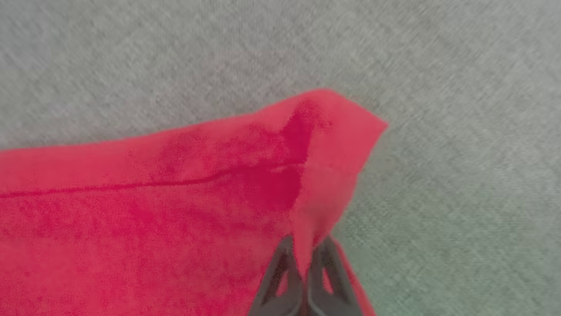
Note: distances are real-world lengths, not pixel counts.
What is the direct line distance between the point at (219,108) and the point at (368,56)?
5.8 cm
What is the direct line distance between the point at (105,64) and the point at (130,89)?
1.3 cm
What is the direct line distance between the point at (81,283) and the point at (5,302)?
2.2 cm
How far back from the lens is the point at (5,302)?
Approximately 10.7 cm.
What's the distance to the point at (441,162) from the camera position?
13.6 cm.
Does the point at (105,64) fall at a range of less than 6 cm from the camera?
no
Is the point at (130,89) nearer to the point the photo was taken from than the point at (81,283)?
no
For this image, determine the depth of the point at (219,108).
Maybe 13.8 cm.
